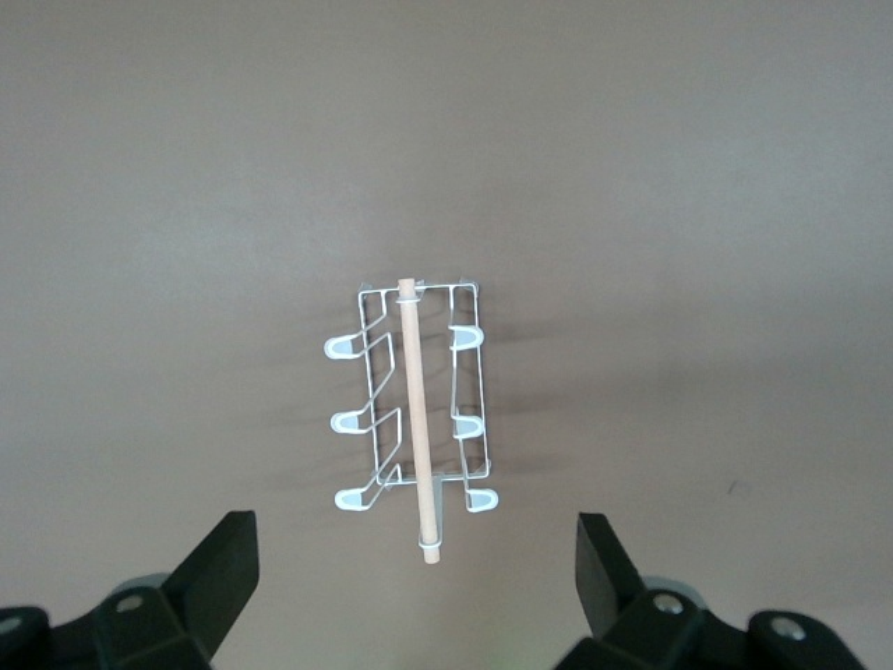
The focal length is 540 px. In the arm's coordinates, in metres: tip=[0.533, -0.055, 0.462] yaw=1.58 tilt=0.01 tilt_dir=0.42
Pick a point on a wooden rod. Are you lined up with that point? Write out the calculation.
Wooden rod: pixel (408, 285)
Going straight down, the gripper lands at: (441, 356)
Error right in the picture ~ -0.022 m
Error up in the picture ~ 0.081 m
Picture right, in the arm's axes = (cos(yaw), sin(yaw)) = (cos(1.58), sin(1.58)) = (-0.009, 1.000)
Picture up, in the arm's axes = (-sin(yaw), cos(yaw)) = (-1.000, -0.009)
Move = error right * picture right + error up * picture up = -0.022 * (-0.009, 1.000) + 0.081 * (-1.000, -0.009) = (-0.081, -0.023) m
Target = tip + move = (0.533, -0.055) + (-0.081, -0.023) = (0.452, -0.078) m
Length of the move = sqrt((-0.081)**2 + (-0.023)**2) = 0.084 m
Lined up (within 0.02 m)? 0.084 >= 0.02, so no
